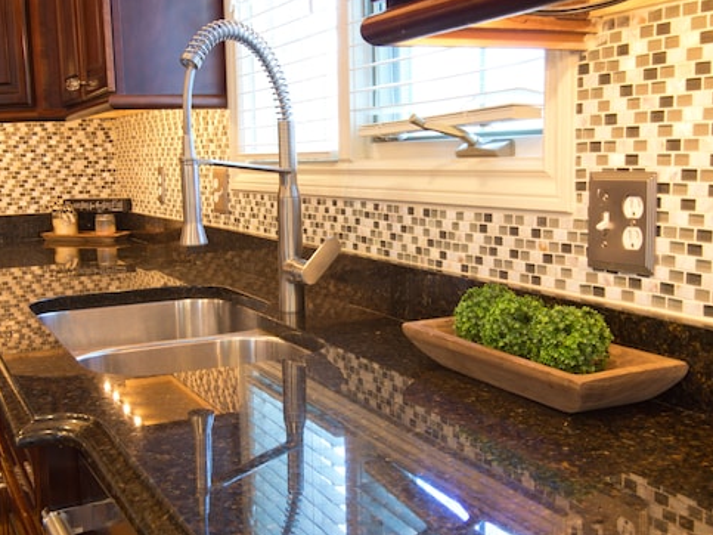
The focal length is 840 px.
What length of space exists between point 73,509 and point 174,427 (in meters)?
0.24

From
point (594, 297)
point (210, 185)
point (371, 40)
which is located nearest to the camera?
point (371, 40)

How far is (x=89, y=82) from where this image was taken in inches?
99.5

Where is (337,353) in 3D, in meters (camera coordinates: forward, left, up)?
(1.38, 0.03, -0.14)

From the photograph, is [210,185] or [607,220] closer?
[607,220]

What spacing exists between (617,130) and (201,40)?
868mm

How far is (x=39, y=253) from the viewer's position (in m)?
2.95

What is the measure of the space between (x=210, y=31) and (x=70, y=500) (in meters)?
0.94

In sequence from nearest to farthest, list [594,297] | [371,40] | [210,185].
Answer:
[371,40]
[594,297]
[210,185]

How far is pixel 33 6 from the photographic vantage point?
2.97m

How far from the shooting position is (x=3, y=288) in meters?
2.05

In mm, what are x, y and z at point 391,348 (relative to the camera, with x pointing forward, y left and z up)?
(1394, -58, -133)

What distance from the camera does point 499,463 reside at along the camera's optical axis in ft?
2.84

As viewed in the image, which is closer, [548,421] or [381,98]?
[548,421]

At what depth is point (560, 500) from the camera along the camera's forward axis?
0.77 m

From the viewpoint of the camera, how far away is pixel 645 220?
3.55 ft

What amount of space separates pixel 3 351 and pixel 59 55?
175cm

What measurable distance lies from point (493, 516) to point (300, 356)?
733 mm

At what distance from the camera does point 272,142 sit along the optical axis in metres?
2.38

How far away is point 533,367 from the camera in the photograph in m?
1.02

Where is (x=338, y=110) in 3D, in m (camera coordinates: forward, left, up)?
(1.89, 0.04, 0.35)

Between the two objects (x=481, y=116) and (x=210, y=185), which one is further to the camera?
(x=210, y=185)

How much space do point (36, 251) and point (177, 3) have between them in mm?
1130
